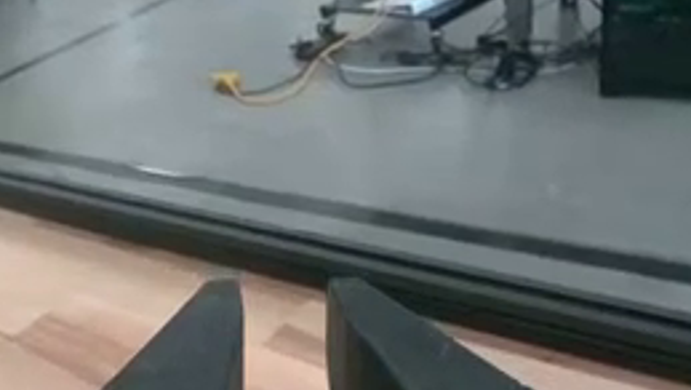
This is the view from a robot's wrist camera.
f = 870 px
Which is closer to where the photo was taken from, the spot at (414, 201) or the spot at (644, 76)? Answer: the spot at (414, 201)
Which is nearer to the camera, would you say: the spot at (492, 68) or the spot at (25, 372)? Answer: the spot at (25, 372)
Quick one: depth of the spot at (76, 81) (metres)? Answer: 3.21 meters
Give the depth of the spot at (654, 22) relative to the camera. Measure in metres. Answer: 2.66 meters
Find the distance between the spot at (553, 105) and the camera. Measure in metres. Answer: 2.73 meters
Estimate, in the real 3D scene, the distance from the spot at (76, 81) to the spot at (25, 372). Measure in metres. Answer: 3.00 meters
